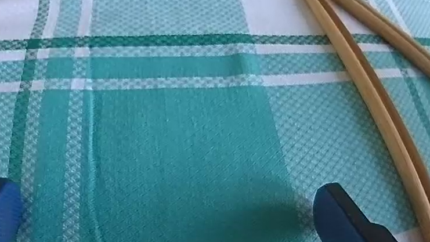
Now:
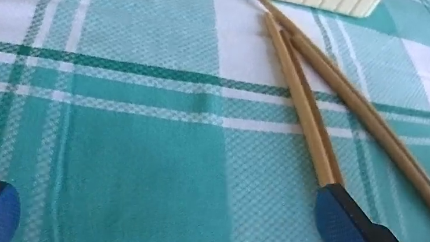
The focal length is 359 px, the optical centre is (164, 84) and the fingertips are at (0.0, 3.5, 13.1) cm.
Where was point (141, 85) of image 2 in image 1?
[168, 56]
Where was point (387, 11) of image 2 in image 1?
out of view
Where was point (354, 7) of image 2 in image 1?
out of view
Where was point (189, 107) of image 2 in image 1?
[224, 70]
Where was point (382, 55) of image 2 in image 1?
out of view
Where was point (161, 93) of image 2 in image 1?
[190, 61]
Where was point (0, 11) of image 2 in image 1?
[3, 10]
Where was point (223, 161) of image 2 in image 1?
[272, 122]
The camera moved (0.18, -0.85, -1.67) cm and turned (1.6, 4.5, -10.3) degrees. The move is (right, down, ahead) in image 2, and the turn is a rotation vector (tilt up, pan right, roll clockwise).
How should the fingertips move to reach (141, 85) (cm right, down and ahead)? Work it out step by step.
Same point in image 1: (168, 56)
Lens distortion: small
With the camera's turn undone = (168, 56) rotated by (-1.6, -4.5, 10.3) degrees = (144, 65)
Parallax in y = 65 - 85 = -20 px
Pixels from centre = 65 - 84 = -19 px
Depth = (focal length * move down - pixels from centre * move ahead) / parallax = (359 * (-0.85) - (-19) * (-1.67)) / (-20) = (-305.15 - 31.73) / (-20) = -336.88 / (-20) = 16.8 cm
Right of the camera = (x - centre x) * depth / focal length = (141 - 164) * 16.8 / 359 = -1.1 cm
Down from the camera = (y - centre y) * depth / focal length = (85 - 84) * 16.8 / 359 = 0.0 cm
From the fingertips = (right, down, depth) - fingertips = (-1.1, 0.0, 16.8) - (0.0, 3.5, 13.1) = (-1.1, -3.5, 3.7) cm
If I closed now, would that point be between the fingertips? no
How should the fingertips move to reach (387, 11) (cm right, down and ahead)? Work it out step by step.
Same point in image 1: out of view, so can't triangulate
Estimated depth ≈ 27.4 cm
Right of the camera ≈ 20.0 cm
Down from the camera ≈ -6.6 cm
From the fingertips = (right, down, depth) - fingertips = (20.0, -6.6, 27.4) - (0.0, 3.5, 13.1) = (20.0, -10.1, 14.3) cm
If I closed now, would that point be between the fingertips? no
